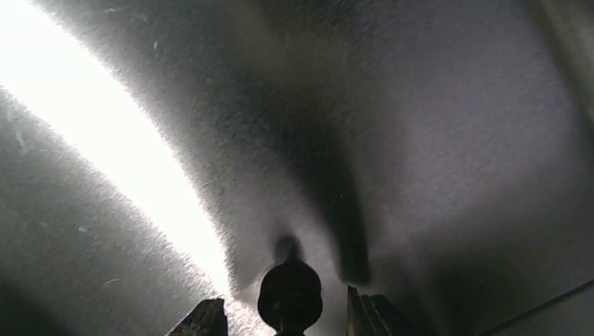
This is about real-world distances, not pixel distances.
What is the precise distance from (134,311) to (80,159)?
0.043 meters

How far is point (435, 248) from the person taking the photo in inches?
4.05

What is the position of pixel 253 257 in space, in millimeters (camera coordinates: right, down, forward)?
(-11, 22, 103)

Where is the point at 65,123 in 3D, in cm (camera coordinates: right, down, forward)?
(-4.9, -0.9, 8.8)

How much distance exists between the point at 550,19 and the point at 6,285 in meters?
0.138

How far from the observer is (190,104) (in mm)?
87

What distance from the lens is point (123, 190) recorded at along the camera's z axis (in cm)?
9.5

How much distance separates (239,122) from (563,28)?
0.221ft

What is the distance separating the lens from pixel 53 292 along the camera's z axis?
0.344 ft

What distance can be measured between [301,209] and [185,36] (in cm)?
4.5

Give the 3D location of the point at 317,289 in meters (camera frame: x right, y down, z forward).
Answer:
(0.005, 0.030, 0.103)

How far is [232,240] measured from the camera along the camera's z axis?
10.1 cm

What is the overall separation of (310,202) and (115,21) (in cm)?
5.5

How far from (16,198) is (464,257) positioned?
0.107 meters

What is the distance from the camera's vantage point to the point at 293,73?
0.085 meters

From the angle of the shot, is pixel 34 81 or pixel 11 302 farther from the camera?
pixel 11 302

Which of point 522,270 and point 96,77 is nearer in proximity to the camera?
point 96,77

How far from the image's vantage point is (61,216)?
3.80 inches

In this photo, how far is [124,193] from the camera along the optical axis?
9.5 centimetres

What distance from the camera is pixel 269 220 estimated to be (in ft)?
0.324
